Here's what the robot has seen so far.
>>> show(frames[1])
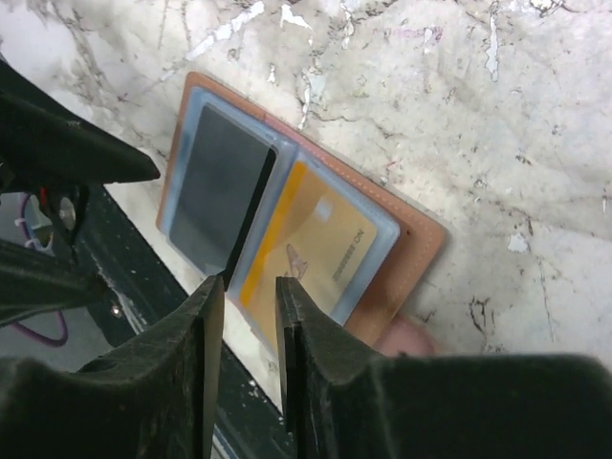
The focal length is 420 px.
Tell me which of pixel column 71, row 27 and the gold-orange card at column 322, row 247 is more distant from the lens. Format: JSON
{"estimate": "pixel column 71, row 27"}

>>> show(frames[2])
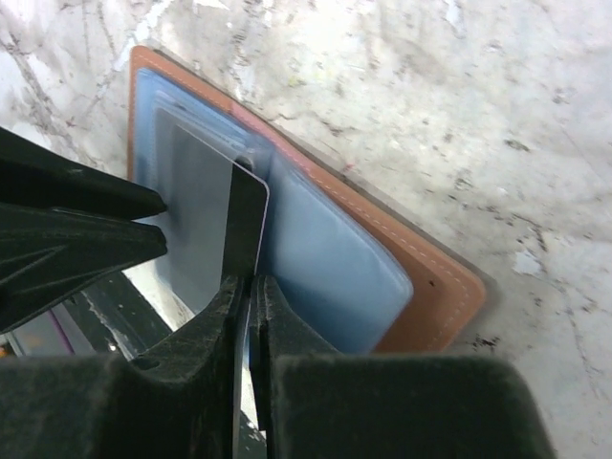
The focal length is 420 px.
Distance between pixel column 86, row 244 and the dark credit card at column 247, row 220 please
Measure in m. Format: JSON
{"estimate_m": 0.059}

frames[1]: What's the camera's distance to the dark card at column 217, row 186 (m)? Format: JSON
{"estimate_m": 0.212}

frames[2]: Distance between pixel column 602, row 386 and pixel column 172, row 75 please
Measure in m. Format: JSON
{"estimate_m": 0.167}

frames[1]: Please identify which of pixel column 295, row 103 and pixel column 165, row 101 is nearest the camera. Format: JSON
{"estimate": "pixel column 295, row 103"}

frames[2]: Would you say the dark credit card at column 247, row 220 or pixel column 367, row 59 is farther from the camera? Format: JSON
{"estimate": "dark credit card at column 247, row 220"}

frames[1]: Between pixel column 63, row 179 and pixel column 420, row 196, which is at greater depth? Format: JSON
{"estimate": "pixel column 63, row 179"}

